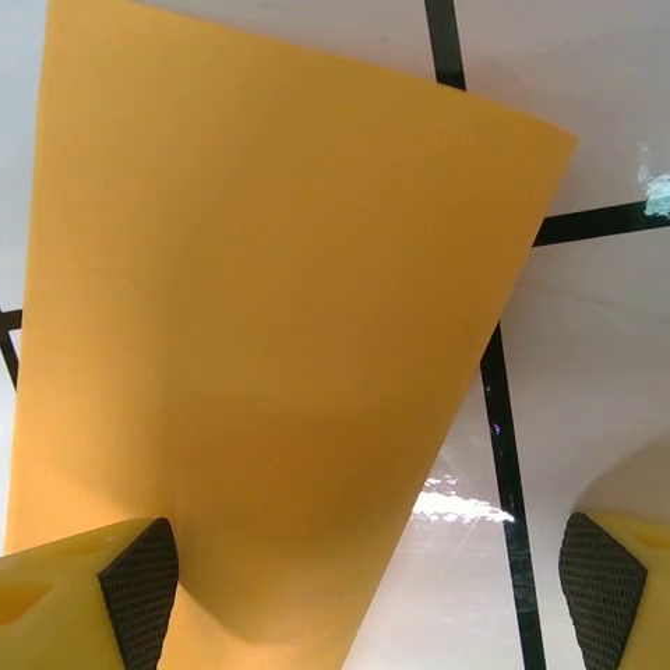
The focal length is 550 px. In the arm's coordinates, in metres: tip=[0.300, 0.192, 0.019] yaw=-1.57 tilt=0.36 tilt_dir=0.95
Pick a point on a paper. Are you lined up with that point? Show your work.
Paper: pixel (258, 335)
Going straight down, the gripper lands at: (381, 518)
Error right in the image ≈ -0.021 m
Error up in the image ≈ 0.034 m
Image right, in the arm's axes = (cos(yaw), sin(yaw)) = (cos(-1.57), sin(-1.57)) = (0.001, -1.000)
Image up, in the arm's axes = (-sin(yaw), cos(yaw)) = (1.000, 0.001)
Move = error right · image right + error up · image up = -0.021 · (0.001, -1.000) + 0.034 · (1.000, 0.001) = (0.034, 0.021) m
Target = tip + move = (0.300, 0.192) + (0.034, 0.021) = (0.334, 0.213) m
Length of the move = √(0.034² + 0.021²) = 0.040 m
Lined up (within 0.02 m)? 0.040 ≥ 0.02, so no
